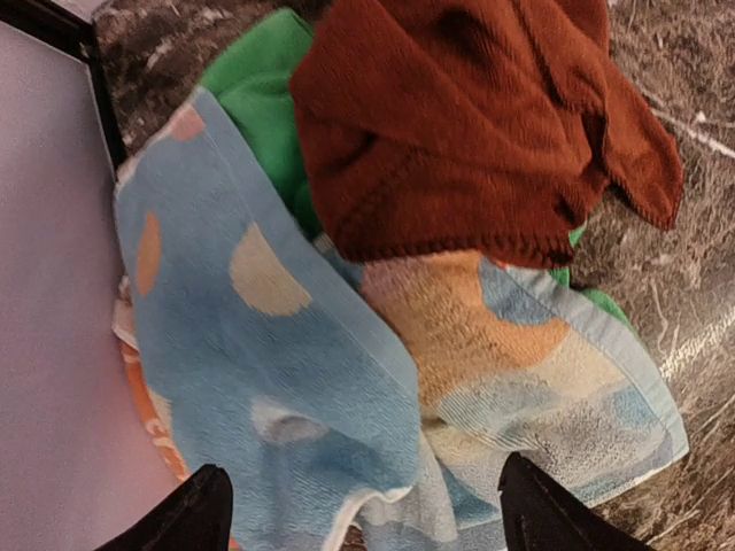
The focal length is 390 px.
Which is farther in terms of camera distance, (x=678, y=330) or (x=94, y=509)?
(x=678, y=330)

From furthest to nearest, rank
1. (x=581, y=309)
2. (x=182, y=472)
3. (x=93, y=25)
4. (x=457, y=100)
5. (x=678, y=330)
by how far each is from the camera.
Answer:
(x=93, y=25) > (x=182, y=472) > (x=678, y=330) > (x=581, y=309) > (x=457, y=100)

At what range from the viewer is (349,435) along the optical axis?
16.9cm

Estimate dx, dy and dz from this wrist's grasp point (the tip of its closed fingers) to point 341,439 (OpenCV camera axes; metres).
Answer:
(-0.010, 0.020, 0.077)

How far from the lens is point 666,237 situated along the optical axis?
0.580ft

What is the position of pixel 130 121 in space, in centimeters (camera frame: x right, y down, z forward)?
(-16.6, -11.4, 24.0)

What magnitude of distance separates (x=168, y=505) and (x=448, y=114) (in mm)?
126

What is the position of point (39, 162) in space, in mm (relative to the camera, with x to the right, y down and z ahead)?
(-235, -84, 216)

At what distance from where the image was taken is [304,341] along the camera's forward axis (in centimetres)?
16.3

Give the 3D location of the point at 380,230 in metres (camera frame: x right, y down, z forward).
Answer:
(0.008, -0.017, 0.140)

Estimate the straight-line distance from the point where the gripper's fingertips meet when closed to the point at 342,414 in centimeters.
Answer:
7.6

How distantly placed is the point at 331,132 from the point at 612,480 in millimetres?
235

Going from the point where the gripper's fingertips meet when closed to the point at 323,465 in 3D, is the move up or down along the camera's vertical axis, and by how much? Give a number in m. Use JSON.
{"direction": "down", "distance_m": 0.034}

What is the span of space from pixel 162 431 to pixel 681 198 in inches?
13.35

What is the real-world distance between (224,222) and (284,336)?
0.186ft

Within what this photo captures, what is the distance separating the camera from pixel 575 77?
0.426 ft

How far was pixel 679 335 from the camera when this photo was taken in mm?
176

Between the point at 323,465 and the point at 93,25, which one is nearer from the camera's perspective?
the point at 323,465

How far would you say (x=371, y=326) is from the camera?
0.160 metres

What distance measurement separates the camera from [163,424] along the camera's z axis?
0.620 feet

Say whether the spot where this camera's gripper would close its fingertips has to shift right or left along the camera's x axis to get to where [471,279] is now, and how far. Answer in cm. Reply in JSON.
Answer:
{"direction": "right", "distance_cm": 4.3}

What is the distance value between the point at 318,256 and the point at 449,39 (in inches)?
3.63

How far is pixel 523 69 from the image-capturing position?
4.37 inches

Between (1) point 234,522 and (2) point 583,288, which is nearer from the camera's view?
(1) point 234,522

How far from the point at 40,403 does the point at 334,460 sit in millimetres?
161

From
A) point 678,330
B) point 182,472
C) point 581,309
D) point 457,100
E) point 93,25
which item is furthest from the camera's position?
point 93,25

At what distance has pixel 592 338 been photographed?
14.6cm
